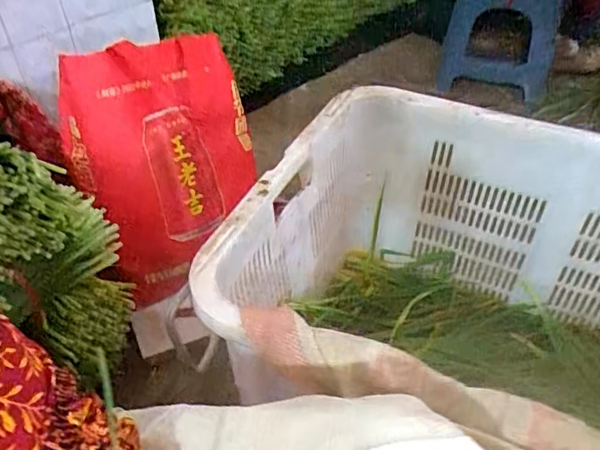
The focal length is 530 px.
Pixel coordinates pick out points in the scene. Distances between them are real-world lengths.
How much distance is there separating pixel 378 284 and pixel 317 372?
49.1 cm

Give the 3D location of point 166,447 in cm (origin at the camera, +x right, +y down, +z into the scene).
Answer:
(-8.3, 14.0, 33.4)

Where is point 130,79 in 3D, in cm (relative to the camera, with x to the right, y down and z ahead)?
(-23.0, -19.7, 72.3)

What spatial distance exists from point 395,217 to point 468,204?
0.406 ft

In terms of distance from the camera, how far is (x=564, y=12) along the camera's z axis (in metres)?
1.322

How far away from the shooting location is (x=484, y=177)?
773mm

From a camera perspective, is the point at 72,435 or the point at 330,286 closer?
the point at 72,435

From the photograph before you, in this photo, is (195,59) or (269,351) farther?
(195,59)

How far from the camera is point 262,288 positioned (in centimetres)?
63.2

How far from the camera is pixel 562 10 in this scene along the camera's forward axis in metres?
1.313

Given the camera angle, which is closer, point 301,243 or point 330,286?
point 301,243

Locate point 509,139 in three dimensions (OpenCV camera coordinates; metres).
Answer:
(0.284, -0.116, 0.725)

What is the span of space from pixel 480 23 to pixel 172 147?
0.934 m

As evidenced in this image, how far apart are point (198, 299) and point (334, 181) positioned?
0.371m

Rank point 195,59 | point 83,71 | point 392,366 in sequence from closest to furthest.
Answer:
1. point 392,366
2. point 83,71
3. point 195,59

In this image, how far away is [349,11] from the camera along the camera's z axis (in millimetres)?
1827

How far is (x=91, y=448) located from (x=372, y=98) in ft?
1.962

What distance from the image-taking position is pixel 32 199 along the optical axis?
55.3cm

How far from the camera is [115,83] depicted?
28.52 inches

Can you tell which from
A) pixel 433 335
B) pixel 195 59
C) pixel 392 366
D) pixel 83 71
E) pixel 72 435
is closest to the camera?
pixel 72 435

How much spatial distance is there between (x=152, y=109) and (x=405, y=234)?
1.471ft

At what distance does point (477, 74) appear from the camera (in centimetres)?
163.2

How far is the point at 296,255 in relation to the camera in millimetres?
720
